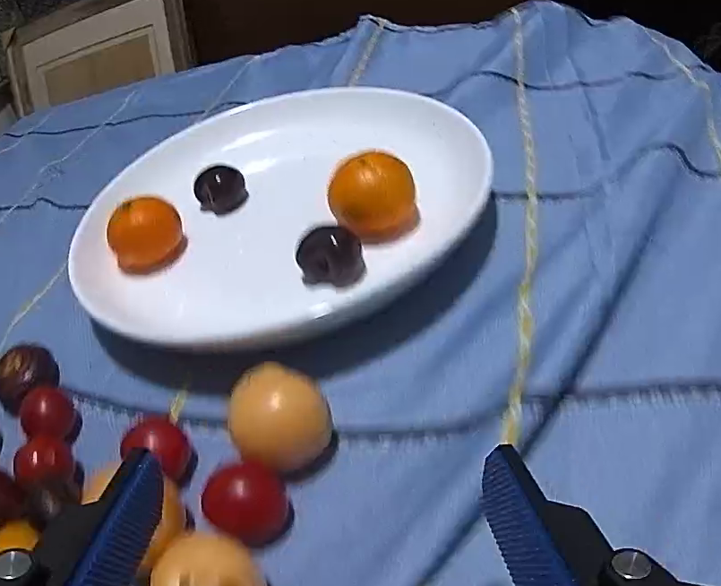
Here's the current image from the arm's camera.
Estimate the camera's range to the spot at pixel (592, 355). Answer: Around 22.6 cm
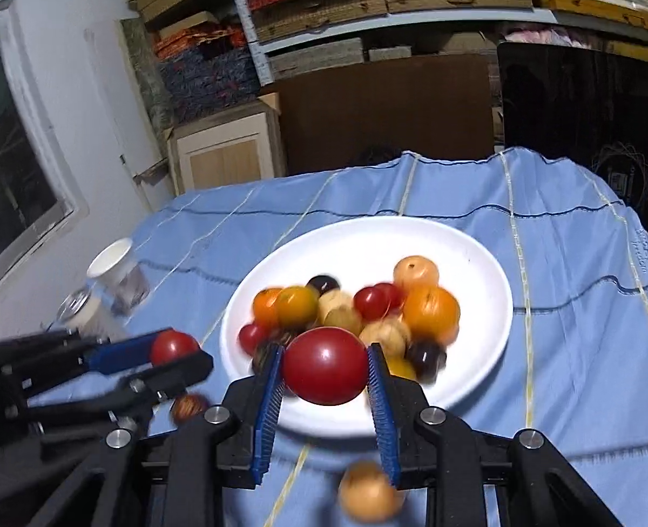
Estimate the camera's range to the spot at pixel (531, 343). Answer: Around 23.7 cm
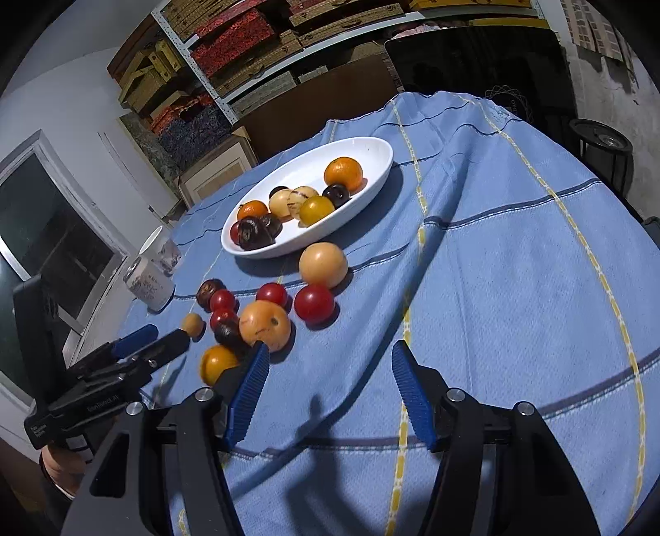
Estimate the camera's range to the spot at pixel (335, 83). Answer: Around 98.2 cm
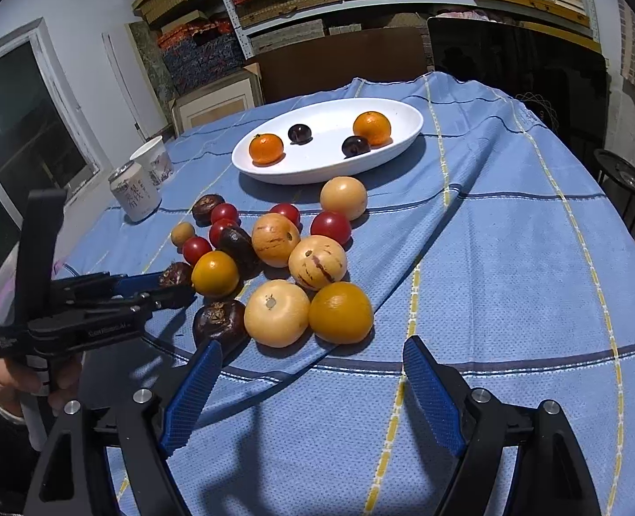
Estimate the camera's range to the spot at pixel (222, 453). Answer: Around 12.9 cm
